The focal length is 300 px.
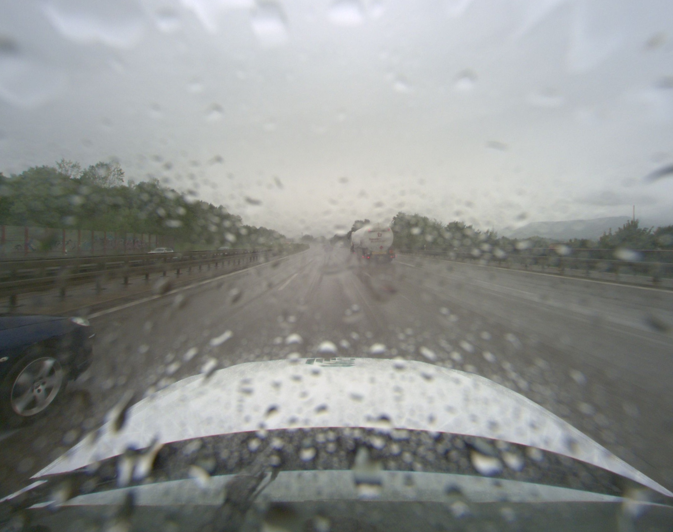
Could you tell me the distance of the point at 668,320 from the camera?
6.13 m

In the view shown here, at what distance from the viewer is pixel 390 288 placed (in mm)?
23242

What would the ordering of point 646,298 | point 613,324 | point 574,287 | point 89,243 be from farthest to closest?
point 89,243 > point 574,287 > point 646,298 > point 613,324

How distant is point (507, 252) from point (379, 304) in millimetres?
9434

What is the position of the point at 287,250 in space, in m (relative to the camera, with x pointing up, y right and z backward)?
(2.84, -8.83, -54.67)

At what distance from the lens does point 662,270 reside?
1035cm

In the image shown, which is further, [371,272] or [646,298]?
[371,272]

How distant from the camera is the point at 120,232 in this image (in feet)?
161

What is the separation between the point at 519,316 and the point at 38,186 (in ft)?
267

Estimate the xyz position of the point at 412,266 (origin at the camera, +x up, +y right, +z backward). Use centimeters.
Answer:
(2, 574, -2307)

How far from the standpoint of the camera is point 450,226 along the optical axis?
67150 mm

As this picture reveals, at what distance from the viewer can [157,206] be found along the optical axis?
64.6 m

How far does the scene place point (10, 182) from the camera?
4631 cm

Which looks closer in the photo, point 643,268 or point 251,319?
point 251,319

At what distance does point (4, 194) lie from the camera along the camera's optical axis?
4305cm

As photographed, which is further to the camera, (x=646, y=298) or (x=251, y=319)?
(x=646, y=298)

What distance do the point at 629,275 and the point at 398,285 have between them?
42.3 feet

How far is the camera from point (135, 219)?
182ft

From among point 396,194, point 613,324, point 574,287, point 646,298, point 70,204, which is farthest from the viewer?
point 70,204

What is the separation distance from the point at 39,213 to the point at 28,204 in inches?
62.9

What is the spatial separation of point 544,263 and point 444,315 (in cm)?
1283

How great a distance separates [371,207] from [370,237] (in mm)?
2266

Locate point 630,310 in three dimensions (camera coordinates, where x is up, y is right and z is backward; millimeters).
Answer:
(-932, 6351, -6843)
